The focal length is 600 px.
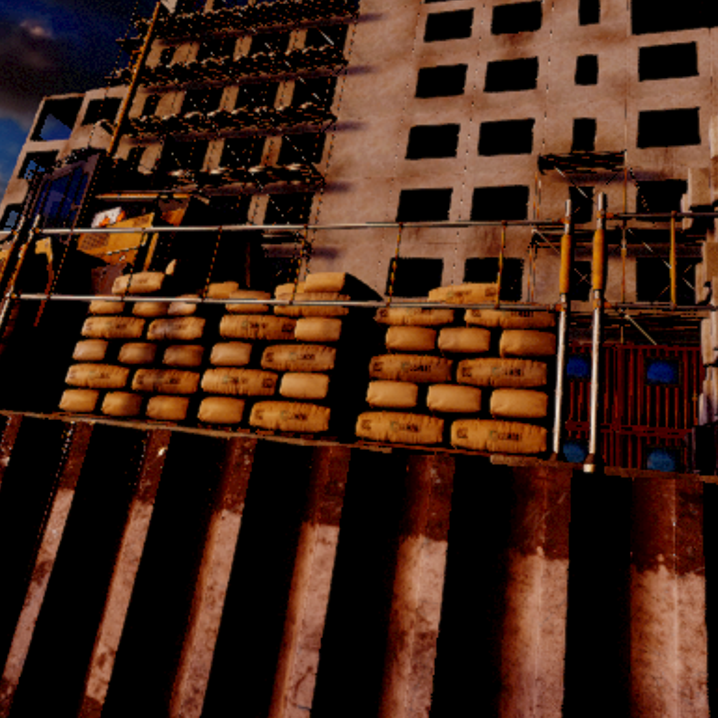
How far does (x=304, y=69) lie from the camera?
35.9 m

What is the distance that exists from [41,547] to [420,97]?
118ft

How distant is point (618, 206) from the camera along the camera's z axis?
2662cm

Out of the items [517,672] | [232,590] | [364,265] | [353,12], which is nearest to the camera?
[517,672]

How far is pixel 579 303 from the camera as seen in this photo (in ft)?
86.0

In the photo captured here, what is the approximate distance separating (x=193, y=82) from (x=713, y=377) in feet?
137

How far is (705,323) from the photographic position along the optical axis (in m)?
4.56

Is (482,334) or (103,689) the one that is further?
(482,334)

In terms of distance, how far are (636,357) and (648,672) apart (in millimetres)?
16755

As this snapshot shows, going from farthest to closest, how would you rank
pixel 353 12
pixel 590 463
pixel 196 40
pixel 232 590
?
pixel 196 40
pixel 353 12
pixel 232 590
pixel 590 463

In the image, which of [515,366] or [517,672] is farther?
[515,366]

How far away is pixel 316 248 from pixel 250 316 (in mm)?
28483

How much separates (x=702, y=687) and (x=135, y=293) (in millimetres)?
4696

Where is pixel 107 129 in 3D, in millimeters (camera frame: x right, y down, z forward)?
(-16032, -14959, 39655)

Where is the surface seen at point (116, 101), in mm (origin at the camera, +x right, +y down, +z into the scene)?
(-16910, -18344, 43163)

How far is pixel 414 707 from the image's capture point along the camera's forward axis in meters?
2.47

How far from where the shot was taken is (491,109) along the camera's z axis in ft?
100

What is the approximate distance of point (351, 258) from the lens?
1235 inches

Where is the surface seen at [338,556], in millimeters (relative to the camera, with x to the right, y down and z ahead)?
(-73, 863, 2757)

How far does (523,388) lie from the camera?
3722 millimetres

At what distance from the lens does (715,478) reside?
2.46 metres

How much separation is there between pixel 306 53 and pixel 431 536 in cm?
3735
